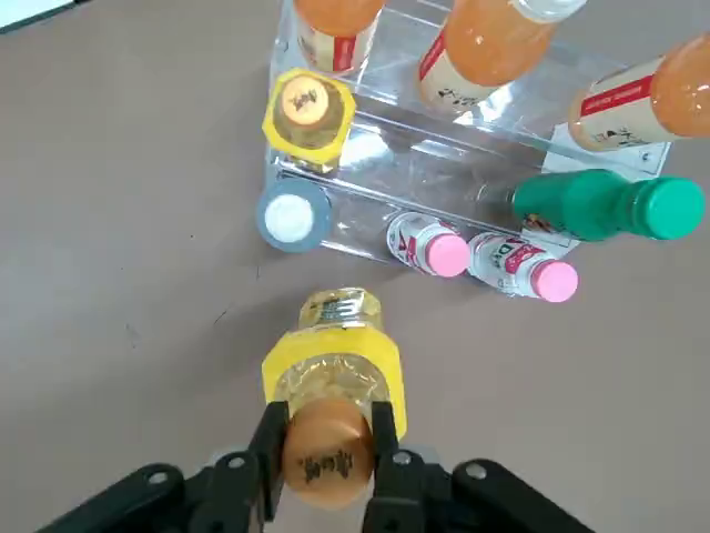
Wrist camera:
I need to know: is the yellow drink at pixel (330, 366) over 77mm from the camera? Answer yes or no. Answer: yes
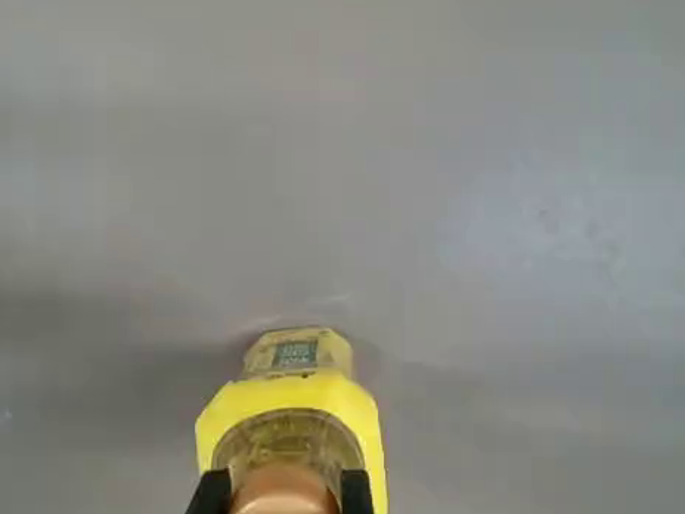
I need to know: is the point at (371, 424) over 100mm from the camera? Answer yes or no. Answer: yes
